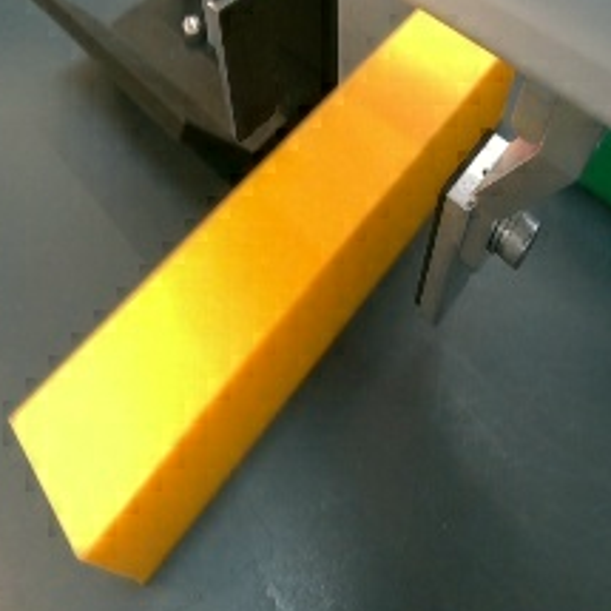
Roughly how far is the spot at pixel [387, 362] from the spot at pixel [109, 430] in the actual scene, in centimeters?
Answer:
8.9 cm
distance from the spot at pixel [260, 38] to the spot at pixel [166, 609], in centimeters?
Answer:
13.7 cm
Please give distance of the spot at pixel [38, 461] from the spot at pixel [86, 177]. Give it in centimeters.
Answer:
12.3 cm
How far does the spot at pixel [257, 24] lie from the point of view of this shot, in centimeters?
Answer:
14.4 cm
